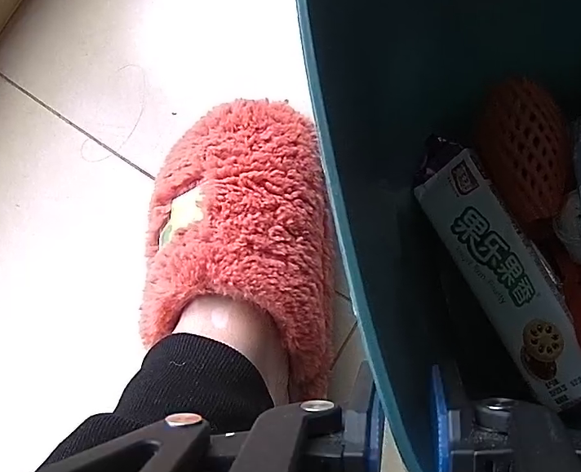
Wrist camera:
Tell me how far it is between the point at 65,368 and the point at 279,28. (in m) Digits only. 0.331
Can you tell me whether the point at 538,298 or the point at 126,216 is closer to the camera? point at 538,298
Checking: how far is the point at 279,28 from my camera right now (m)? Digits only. 0.493
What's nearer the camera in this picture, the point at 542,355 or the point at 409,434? point at 409,434
